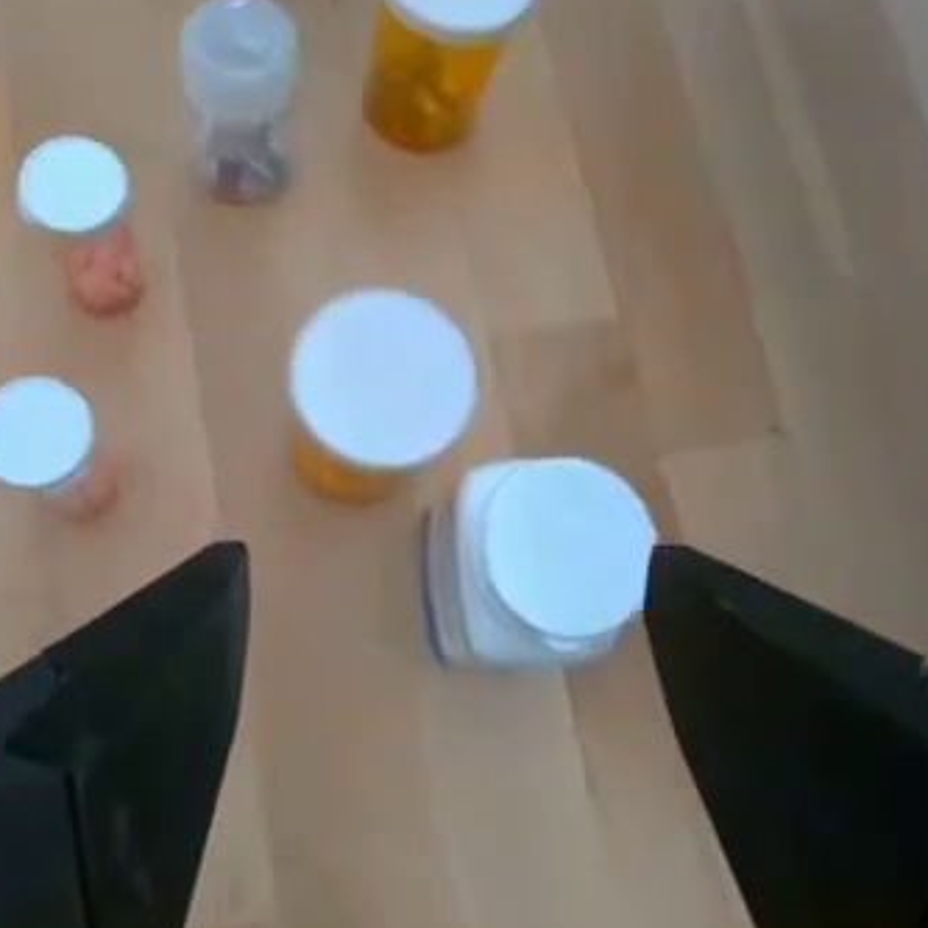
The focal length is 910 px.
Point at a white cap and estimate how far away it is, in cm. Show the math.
Position in the image: (383, 360)
Edges: (291, 379), (475, 379)
Size in pixels = 475 - 291 = 184 px
True size ~ 4.5 cm
Depth = focal length * true size / size in pixels = 910 * 4.5 / 184 = 22.3 cm
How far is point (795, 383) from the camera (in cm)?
30.9
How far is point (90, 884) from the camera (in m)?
0.065
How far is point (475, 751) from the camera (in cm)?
26.4
